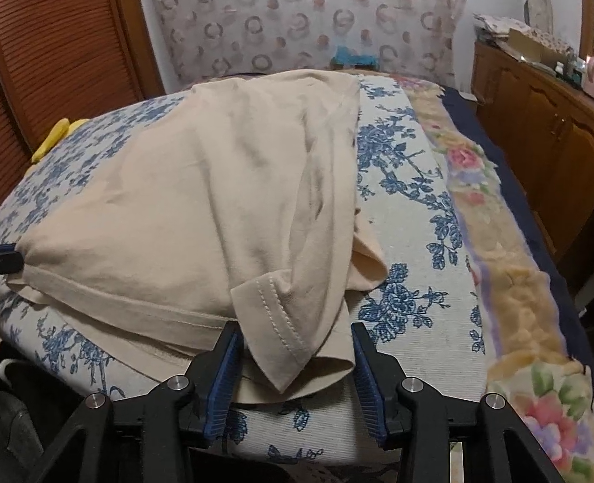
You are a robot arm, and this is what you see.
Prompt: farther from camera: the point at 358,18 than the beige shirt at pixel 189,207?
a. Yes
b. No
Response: a.

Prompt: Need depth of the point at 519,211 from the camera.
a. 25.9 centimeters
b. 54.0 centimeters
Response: b.

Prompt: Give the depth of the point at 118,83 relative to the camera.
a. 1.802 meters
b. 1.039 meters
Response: b.

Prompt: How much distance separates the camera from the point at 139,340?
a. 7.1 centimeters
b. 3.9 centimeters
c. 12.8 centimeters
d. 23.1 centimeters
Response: c.

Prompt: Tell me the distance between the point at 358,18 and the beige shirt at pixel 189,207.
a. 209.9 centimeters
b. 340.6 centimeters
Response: a.

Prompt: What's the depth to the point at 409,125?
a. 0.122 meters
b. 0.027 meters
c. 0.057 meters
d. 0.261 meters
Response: d.

